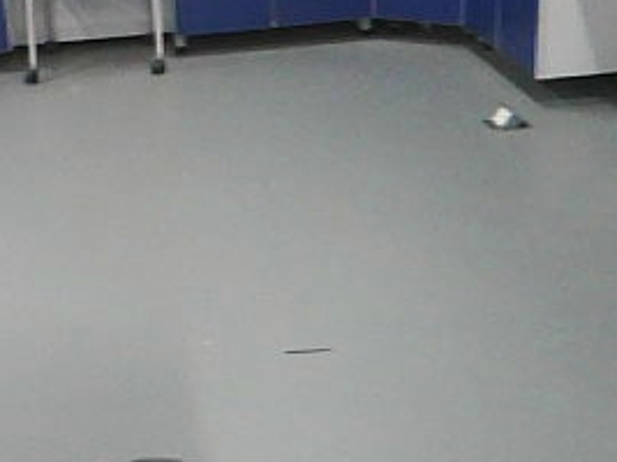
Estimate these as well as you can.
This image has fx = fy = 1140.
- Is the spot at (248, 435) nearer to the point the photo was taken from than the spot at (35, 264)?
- Yes
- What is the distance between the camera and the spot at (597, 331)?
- Roughly 2.28 m
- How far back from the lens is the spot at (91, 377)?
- Roughly 2.12 m
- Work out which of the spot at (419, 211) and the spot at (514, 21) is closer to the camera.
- The spot at (419, 211)
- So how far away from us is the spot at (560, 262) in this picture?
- Roughly 2.57 m
